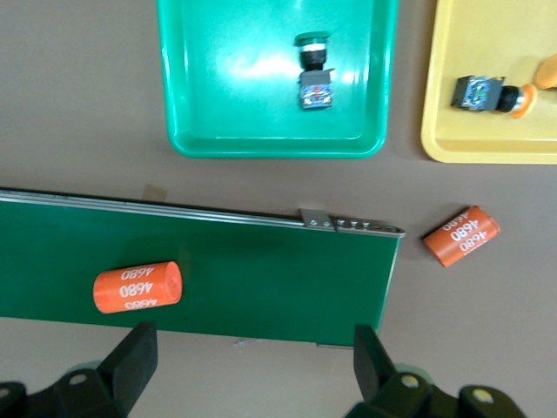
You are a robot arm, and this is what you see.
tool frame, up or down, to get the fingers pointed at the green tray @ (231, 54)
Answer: up
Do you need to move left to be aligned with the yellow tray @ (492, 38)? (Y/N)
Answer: N.
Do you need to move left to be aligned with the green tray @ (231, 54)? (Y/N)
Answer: Y.
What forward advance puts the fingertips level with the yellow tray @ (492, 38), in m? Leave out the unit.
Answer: 0.244
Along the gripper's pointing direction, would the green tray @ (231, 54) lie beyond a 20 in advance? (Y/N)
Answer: N.
